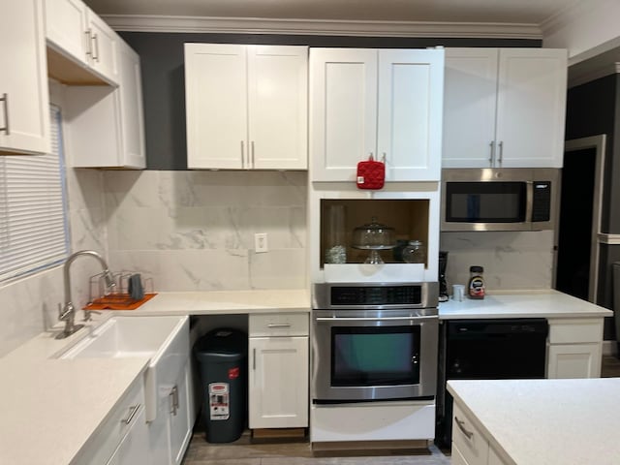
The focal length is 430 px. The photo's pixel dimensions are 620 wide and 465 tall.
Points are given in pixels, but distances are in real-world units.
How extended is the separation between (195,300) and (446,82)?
2035 millimetres

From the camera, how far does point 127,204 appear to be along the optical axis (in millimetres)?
2861

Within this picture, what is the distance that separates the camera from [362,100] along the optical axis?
7.74 ft

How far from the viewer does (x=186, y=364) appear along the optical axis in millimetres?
2492

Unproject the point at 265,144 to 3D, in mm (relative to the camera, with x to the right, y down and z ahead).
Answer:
(-266, -528, 2590)

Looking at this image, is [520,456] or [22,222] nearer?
[520,456]

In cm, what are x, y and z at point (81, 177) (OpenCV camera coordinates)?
(-135, -32, 255)

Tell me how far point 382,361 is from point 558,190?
171cm

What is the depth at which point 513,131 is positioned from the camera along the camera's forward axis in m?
2.62

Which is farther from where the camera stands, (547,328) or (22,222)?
(547,328)

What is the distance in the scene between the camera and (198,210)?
291 cm

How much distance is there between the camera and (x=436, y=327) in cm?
244

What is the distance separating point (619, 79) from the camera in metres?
3.49

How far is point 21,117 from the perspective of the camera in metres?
1.42

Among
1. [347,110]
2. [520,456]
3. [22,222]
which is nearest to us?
[520,456]

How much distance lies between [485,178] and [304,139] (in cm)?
111

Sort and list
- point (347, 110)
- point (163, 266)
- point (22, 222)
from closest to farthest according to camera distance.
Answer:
point (22, 222)
point (347, 110)
point (163, 266)

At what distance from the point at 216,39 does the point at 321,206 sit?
4.32 ft

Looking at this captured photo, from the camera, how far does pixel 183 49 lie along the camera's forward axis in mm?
2771

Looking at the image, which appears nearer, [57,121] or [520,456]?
[520,456]

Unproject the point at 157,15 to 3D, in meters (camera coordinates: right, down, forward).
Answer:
(-0.95, -1.36, 2.68)

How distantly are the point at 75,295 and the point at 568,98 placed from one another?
14.3ft

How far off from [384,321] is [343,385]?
44 centimetres
